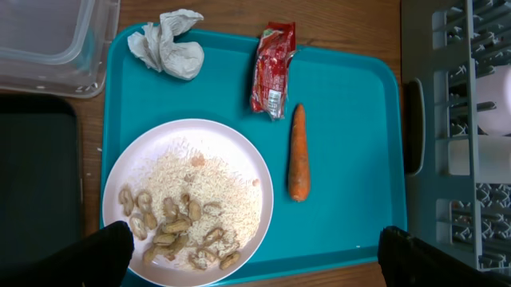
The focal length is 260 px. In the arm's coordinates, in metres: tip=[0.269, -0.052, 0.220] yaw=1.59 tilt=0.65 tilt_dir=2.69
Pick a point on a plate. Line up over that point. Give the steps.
Plate: at (184, 191)
Going straight down, the gripper lands at: (192, 193)
Gap right in the image ≈ -0.009 m
Gap up in the image ≈ 0.002 m
Image right, in the arm's axes = (cos(yaw), sin(yaw)) = (cos(1.59), sin(1.59)) = (-0.019, 1.000)
Image up, in the arm's axes = (-sin(yaw), cos(yaw)) = (-1.000, -0.019)
Move = gap right × image right + gap up × image up = -0.009 × (-0.019, 1.000) + 0.002 × (-1.000, -0.019) = (-0.002, -0.009) m
Target = tip + move = (0.269, -0.052) + (-0.002, -0.009) = (0.267, -0.061) m
Distance to move = √((-0.002)² + (-0.009)²) = 0.009 m
Lined up already (within 0.02 m)? 0.009 < 0.02, so yes
